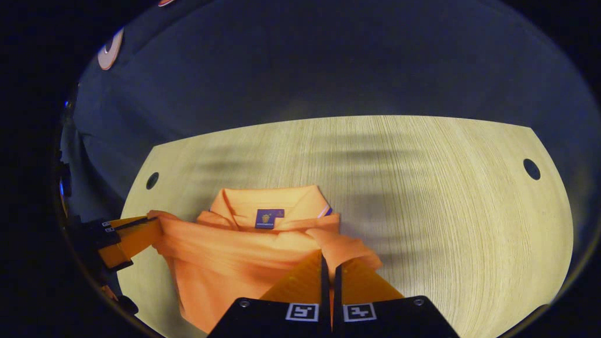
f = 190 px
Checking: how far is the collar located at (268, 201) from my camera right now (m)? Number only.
0.270

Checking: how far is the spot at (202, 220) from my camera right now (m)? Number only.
0.274

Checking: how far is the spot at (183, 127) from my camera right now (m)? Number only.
0.392

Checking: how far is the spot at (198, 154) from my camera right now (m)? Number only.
0.389

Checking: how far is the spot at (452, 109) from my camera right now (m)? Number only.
0.261

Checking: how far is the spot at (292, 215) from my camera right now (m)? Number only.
0.245

